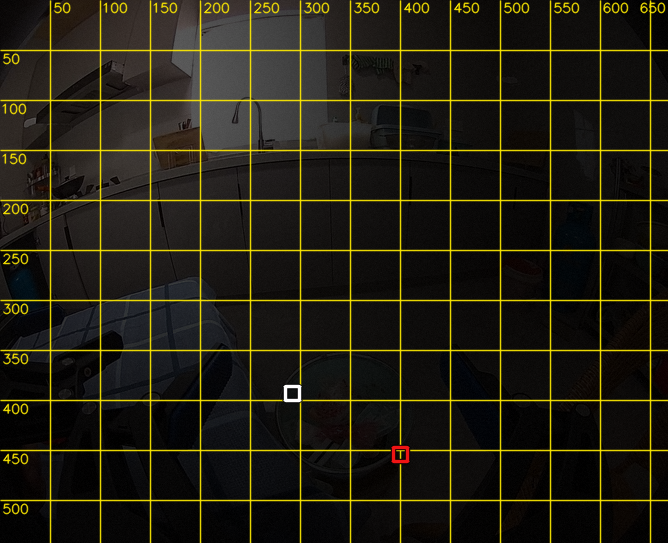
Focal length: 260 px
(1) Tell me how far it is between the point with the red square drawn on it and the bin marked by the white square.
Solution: 46 centimetres
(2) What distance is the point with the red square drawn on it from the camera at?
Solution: 60 centimetres
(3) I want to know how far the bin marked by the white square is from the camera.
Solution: 40 centimetres
